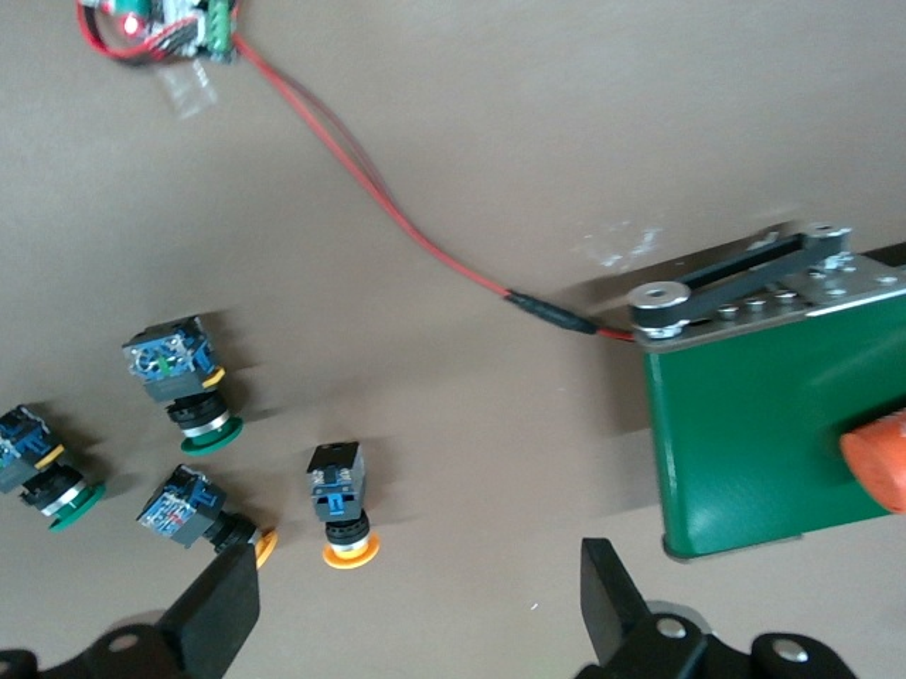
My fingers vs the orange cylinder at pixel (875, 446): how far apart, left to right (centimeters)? 22.4 centimeters to the right.
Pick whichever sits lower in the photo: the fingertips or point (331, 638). Point (331, 638).
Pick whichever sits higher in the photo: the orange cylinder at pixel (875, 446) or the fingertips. The orange cylinder at pixel (875, 446).
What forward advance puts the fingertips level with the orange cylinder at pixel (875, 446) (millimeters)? Approx. 115 millimeters.
